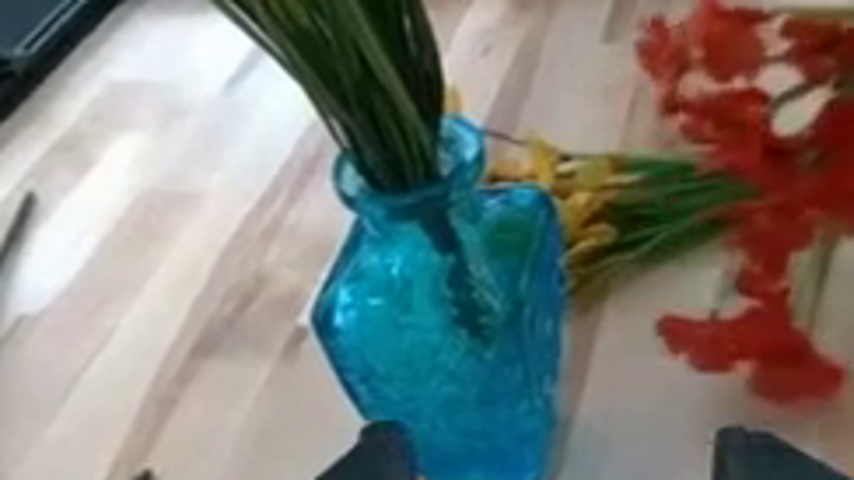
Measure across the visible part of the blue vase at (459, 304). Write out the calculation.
Actual size ≈ 7.8 cm
Endpoints: (321, 293), (562, 313)
Apparent size = sqrt((562 - 321)^2 + (313 - 293)^2) = 242 px
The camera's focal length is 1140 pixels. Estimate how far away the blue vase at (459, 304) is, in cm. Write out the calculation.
Depth = focal length * actual size / apparent size = 1140 * 7.8 / 242 = 36.7 cm
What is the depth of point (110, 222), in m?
0.583
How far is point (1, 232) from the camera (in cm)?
59.5
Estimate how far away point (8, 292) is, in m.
0.554
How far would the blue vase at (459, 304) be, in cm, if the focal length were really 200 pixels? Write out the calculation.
Depth = focal length * actual size / apparent size = 200 * 7.8 / 242 = 6.4 cm
